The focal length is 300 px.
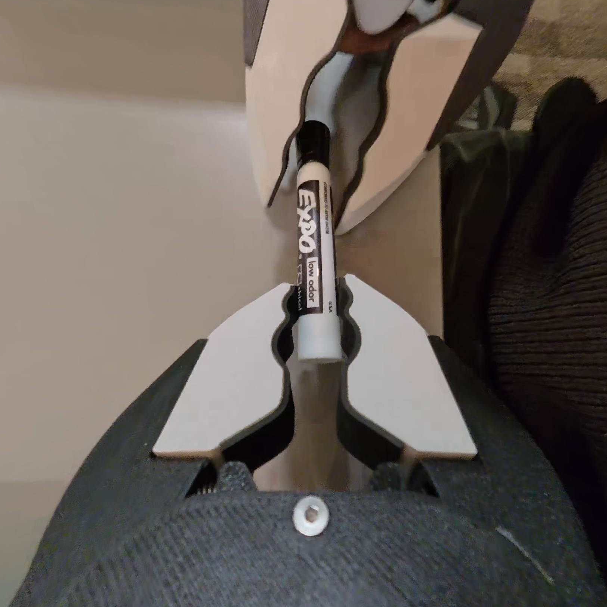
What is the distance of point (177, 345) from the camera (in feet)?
0.562

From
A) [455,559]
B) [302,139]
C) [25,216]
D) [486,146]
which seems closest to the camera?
[455,559]

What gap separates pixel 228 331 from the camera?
0.100 meters

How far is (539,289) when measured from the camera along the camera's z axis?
17.8cm

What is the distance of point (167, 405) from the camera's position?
0.074m

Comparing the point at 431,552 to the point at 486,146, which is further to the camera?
the point at 486,146

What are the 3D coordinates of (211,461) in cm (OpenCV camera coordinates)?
(-1.9, 3.3, 6.3)

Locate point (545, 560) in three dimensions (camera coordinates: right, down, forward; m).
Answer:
(0.039, 0.041, 0.045)

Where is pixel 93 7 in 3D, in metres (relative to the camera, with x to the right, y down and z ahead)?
(-0.137, -0.193, 0.209)

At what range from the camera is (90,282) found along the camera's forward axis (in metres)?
0.178

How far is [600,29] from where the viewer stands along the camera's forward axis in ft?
3.380

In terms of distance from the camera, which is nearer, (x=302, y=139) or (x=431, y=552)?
(x=431, y=552)

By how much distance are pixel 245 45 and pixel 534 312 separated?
0.649 ft

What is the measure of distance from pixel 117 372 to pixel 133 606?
0.495 feet

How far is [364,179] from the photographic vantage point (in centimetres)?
13.9

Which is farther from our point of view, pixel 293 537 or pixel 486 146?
pixel 486 146

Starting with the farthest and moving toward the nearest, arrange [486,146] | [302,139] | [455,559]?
[486,146], [302,139], [455,559]

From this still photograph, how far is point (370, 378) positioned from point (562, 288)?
0.155 meters

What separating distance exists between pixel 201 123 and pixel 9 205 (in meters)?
0.122

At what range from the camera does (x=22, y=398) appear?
16.7 centimetres

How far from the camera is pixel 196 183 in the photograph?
0.615 ft

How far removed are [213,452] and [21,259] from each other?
0.193 metres

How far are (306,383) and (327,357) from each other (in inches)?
2.25
